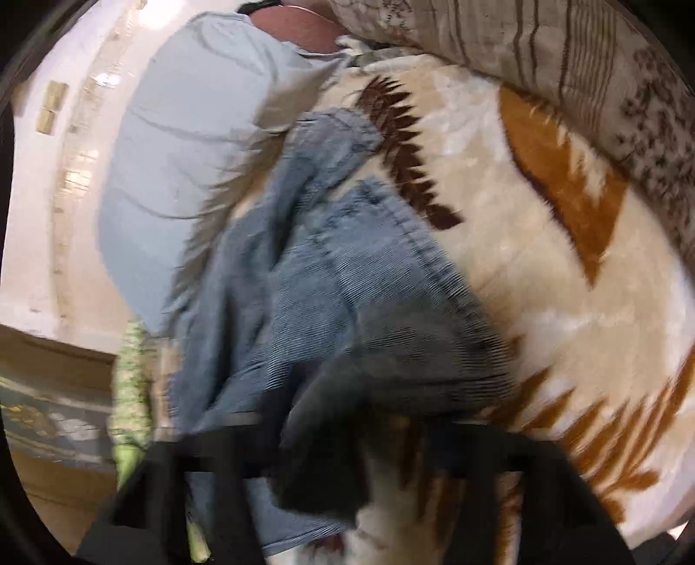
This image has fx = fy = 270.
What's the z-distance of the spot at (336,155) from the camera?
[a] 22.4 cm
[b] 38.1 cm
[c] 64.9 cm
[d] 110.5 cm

a

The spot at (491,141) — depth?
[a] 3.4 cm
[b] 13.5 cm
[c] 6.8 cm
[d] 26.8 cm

b

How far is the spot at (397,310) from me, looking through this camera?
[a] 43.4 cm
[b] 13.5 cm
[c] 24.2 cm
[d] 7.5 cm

b

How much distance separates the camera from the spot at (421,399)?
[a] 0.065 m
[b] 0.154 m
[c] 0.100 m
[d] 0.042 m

c

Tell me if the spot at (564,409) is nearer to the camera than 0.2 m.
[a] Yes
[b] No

a

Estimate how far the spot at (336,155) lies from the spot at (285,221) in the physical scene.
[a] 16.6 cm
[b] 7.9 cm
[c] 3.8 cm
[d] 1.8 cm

b

